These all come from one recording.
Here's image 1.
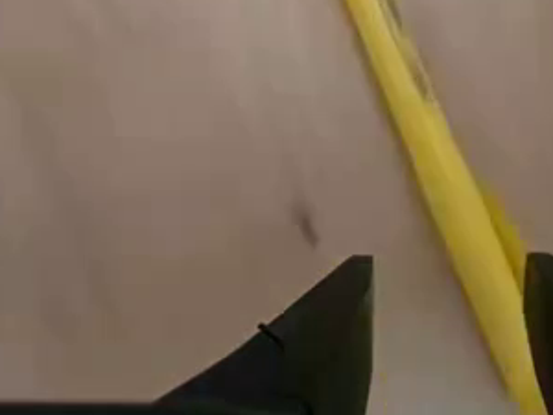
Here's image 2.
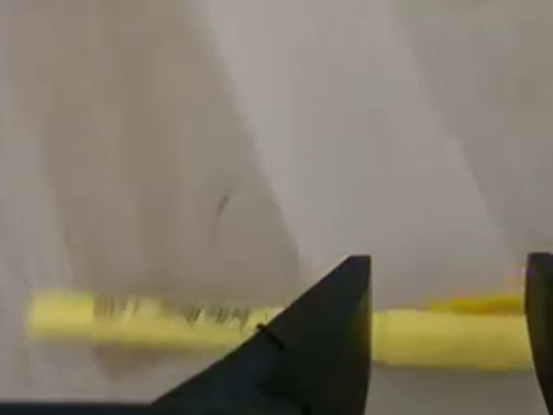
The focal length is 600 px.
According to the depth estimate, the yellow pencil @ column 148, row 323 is 13.6cm from the camera.
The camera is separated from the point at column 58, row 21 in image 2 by 16.6cm.
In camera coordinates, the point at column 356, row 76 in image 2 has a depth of 14.9cm.
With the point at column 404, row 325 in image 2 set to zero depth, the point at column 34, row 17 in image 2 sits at 4.1cm.
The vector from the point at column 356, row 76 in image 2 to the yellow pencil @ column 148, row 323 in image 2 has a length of 7.6cm.
